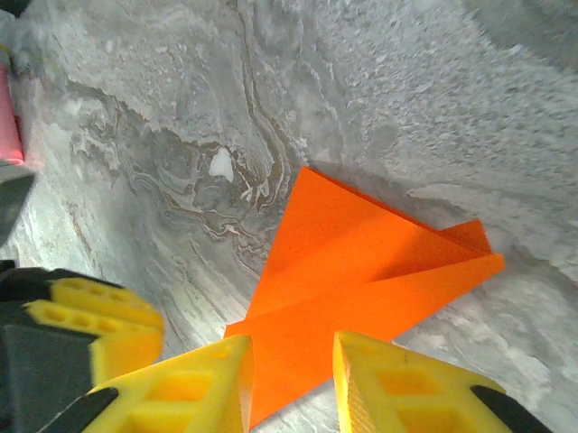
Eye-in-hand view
the orange paper located at (354, 265) side relative to gripper (left/right): right
fingertip plane to the orange paper located at (354, 265): 5.4 centimetres
